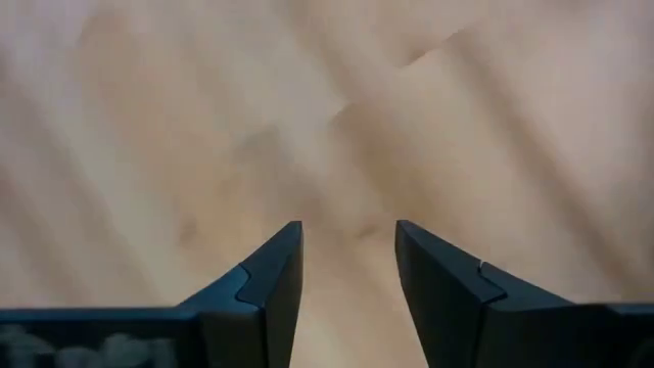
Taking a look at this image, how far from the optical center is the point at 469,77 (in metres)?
0.201

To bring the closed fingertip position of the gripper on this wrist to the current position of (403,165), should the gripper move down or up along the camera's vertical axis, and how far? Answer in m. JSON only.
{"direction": "up", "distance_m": 0.030}

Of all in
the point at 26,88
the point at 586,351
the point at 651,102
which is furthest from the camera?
the point at 26,88

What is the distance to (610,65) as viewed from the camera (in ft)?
0.634

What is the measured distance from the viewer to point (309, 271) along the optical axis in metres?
0.213

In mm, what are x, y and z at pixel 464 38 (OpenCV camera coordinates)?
(85, -89, 201)

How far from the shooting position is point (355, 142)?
20.8 cm

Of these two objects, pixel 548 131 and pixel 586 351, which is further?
pixel 548 131

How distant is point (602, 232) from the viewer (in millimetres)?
196

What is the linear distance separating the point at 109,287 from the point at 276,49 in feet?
0.647

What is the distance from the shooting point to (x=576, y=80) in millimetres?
195

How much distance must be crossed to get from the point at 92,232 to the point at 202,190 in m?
0.085

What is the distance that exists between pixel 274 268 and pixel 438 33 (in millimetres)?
189

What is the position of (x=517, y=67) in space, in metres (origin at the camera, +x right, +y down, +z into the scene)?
(0.116, -0.070, 0.198)

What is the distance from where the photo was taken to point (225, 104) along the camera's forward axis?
21.6cm

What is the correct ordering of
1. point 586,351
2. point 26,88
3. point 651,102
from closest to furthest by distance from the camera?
1. point 586,351
2. point 651,102
3. point 26,88

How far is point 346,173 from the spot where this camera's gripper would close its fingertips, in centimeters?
10.3

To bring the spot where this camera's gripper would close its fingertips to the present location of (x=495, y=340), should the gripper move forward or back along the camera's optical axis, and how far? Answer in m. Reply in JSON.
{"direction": "back", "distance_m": 0.049}

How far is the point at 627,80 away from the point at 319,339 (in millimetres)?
244

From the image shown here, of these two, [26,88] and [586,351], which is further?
[26,88]

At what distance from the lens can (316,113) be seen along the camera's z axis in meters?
0.210

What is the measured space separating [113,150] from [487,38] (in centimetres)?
25.2

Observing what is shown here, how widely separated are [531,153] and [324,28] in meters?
0.149

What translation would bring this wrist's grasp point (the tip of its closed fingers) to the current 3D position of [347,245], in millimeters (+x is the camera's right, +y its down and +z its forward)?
(4, 21, 102)

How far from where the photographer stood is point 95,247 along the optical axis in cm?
22.7

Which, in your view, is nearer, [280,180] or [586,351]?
[586,351]

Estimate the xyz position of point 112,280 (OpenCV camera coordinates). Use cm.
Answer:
(-14.6, 6.7, 22.7)
